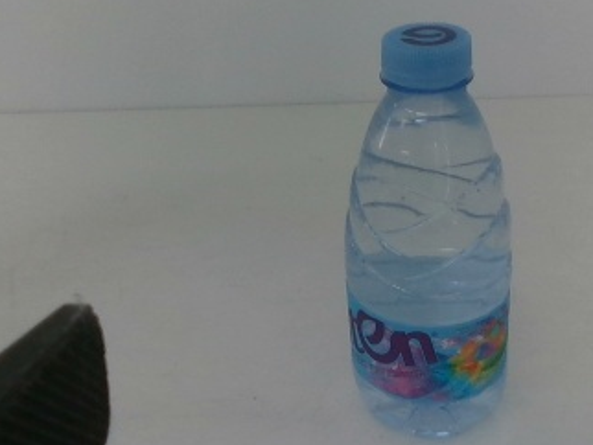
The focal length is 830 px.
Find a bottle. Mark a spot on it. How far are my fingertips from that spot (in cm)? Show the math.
Where the fingertips would meet: at (354, 374), depth ≈ 11.9 cm
Bottle: at (428, 236), depth ≈ 29.9 cm
Forward = object depth - fingertip depth = 29.9 - 11.9 = 18.0 cm
Right of the fingertips ≈ 3.8 cm
Down from the fingertips ≈ -0.1 cm
Distance = √(forward² + right² + down²) = √(18.0² + 3.8² + (-0.1)²) = 18.4 cm
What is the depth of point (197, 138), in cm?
60.3
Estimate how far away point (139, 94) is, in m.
0.65
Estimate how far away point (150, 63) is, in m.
0.64
